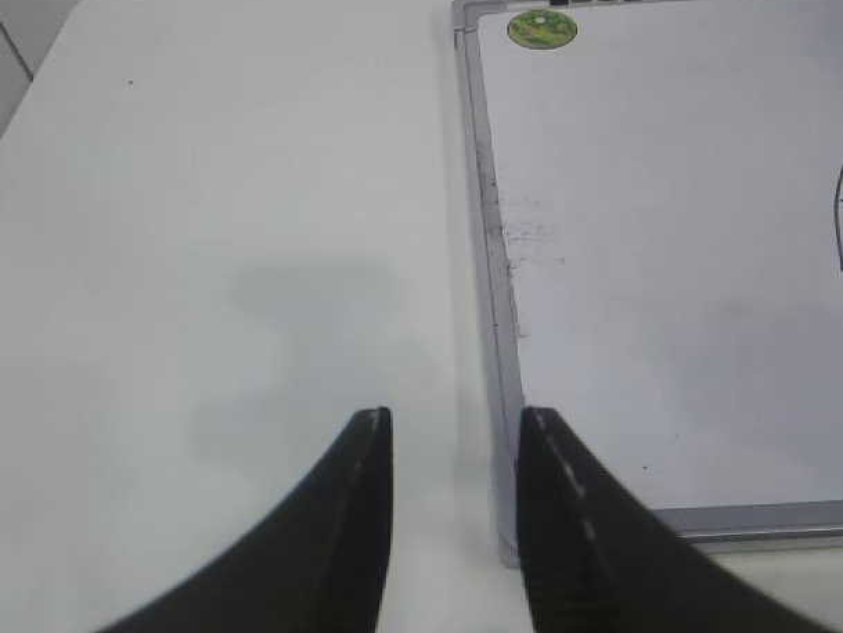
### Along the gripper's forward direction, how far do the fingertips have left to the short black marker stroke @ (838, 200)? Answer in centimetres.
Roughly 30.8 centimetres.

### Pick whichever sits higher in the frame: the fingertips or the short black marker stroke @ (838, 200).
The short black marker stroke @ (838, 200) is higher in the frame.

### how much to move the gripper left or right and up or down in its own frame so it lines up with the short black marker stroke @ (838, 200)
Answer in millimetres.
Go 236 millimetres right and 33 millimetres down.

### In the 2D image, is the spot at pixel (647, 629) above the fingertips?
No.

